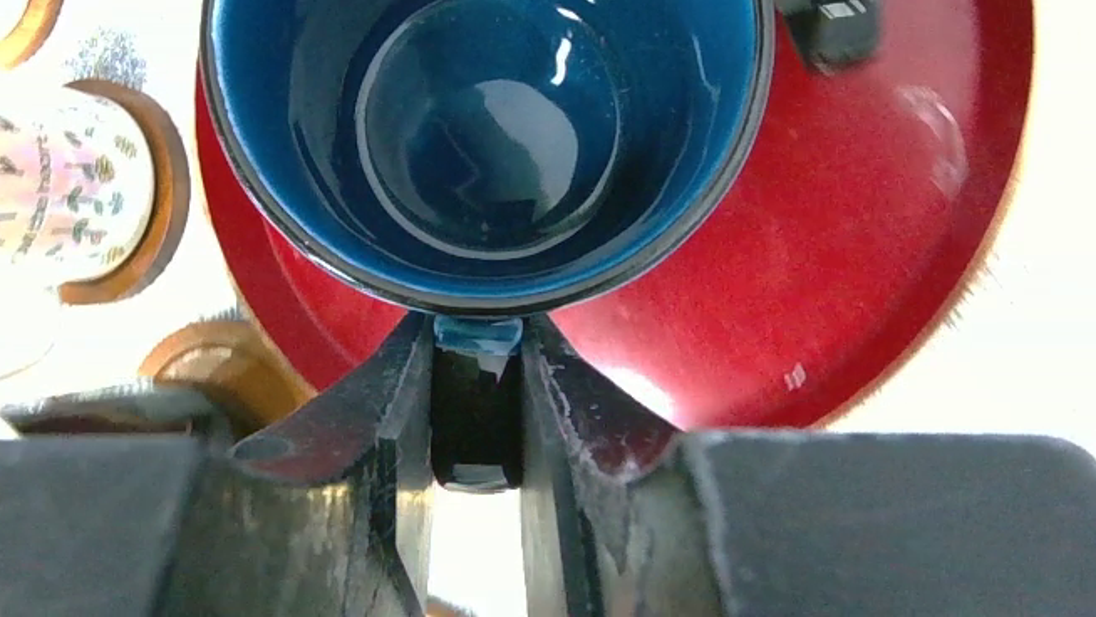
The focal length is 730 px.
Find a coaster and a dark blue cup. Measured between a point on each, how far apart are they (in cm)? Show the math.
Coaster: pixel (111, 289), depth ≈ 33.8 cm
Dark blue cup: pixel (486, 5), depth ≈ 16.3 cm
Gap in the image plane ≈ 19.2 cm
Depth gap = 33.8 − 16.3 = 17.5 cm
Total distance = √(gap in the image plane² + depth gap²) = √(19.2² + 17.5²) = 26.0 cm
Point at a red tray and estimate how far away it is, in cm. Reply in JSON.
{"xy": [796, 299], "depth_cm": 24.6}
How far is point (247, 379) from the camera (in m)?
0.311
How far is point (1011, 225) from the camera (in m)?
0.230
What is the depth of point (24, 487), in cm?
3.2
